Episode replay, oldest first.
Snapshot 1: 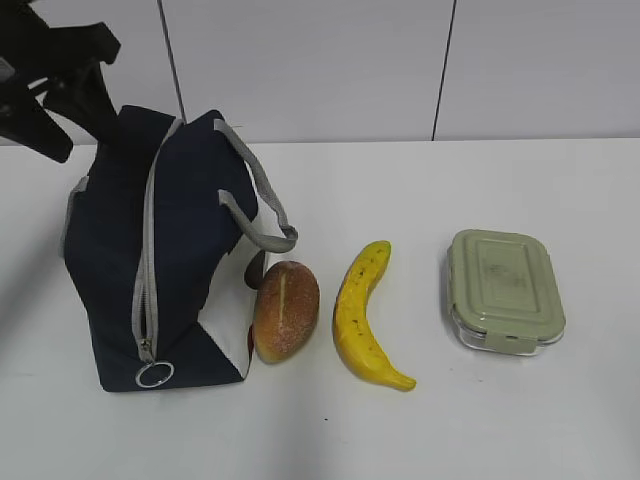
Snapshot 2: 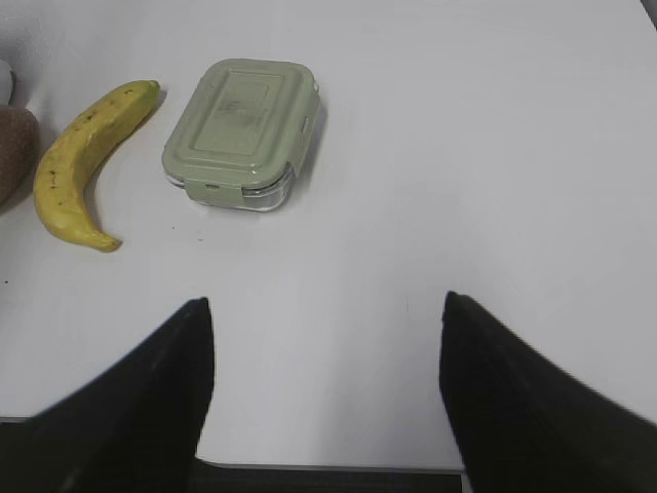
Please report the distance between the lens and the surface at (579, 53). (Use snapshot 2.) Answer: 51.5 cm
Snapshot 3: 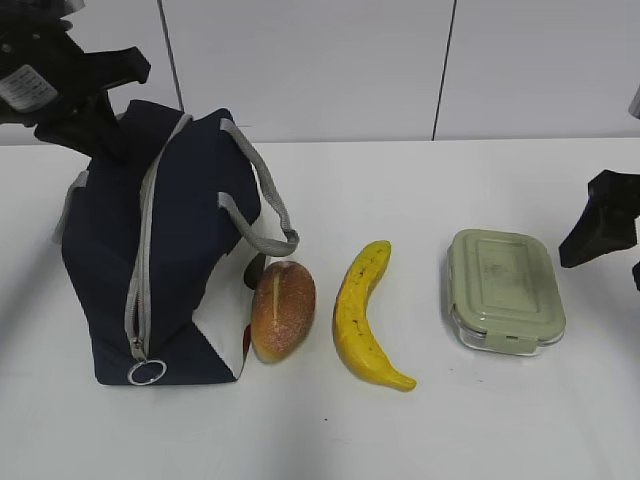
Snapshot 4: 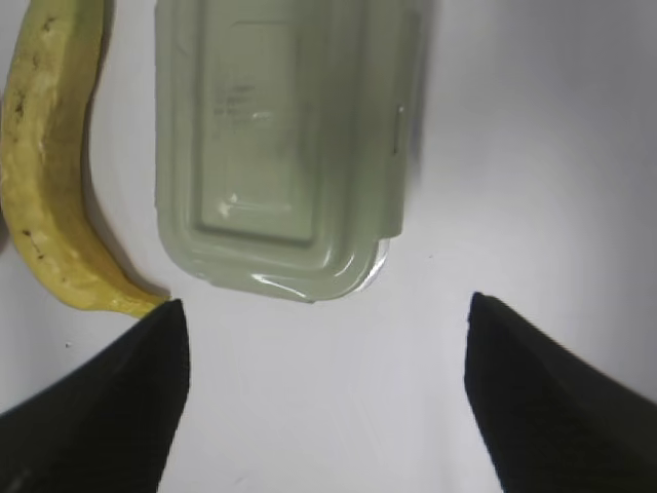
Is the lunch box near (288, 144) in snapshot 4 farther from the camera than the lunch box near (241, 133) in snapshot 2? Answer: no
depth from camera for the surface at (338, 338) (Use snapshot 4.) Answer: 26.5 cm
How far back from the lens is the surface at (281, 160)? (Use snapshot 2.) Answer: 38.0 cm
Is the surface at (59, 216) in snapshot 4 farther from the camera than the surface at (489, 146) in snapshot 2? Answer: no
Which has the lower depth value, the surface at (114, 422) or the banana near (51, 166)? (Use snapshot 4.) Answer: the surface at (114, 422)
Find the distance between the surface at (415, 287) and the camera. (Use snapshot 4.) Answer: 24.7 cm
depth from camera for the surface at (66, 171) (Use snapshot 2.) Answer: 42.0 cm
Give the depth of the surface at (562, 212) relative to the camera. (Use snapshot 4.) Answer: 22.0 cm
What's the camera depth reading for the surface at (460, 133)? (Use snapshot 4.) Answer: 22.8 cm
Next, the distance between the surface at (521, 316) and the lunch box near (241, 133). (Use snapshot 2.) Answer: 24.8 cm
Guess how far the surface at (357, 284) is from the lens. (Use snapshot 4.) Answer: 19.6 cm
